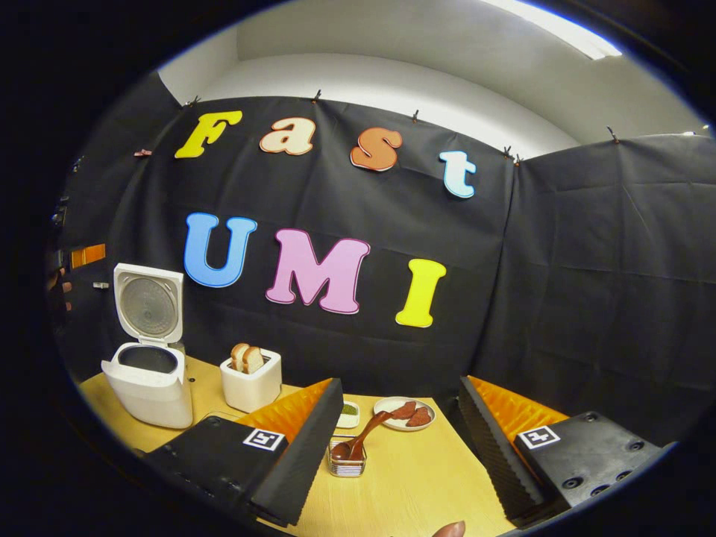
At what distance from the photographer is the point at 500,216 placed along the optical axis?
955mm

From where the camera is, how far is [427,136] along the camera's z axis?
96.5 cm

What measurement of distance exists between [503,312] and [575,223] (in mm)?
537

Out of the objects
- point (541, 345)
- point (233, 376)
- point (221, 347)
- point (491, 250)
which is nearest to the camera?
point (233, 376)

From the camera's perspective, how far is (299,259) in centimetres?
87.0

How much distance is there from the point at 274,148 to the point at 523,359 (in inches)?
54.70

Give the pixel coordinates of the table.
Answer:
(415, 477)

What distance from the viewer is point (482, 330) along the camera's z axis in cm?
90.4

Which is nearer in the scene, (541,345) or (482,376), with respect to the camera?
(541,345)

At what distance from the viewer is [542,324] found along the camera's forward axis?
66.0 cm

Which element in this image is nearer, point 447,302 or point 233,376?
point 233,376

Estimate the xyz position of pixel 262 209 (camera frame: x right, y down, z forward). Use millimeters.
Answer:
(-379, -259, 859)

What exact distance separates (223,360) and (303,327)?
0.409 m

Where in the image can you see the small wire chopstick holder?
(347, 466)

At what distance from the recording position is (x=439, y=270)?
0.906 m

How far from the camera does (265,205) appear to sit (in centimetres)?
86.1

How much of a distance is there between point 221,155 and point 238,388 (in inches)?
37.45

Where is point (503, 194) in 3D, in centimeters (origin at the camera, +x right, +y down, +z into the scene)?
(70.0, -43.1, 97.1)

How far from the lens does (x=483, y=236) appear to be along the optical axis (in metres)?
0.934
